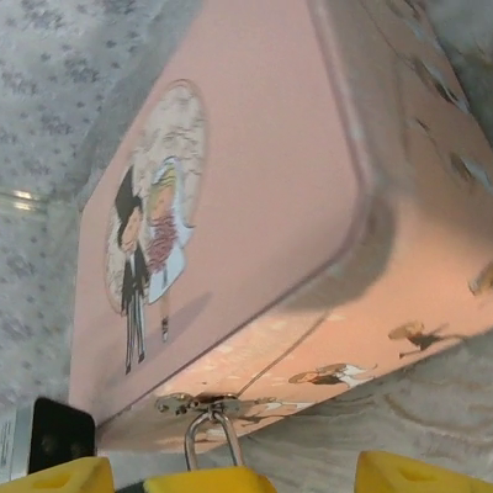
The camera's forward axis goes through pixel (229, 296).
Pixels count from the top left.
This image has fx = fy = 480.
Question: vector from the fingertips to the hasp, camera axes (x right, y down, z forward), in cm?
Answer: (-1.1, 1.0, 10.6)

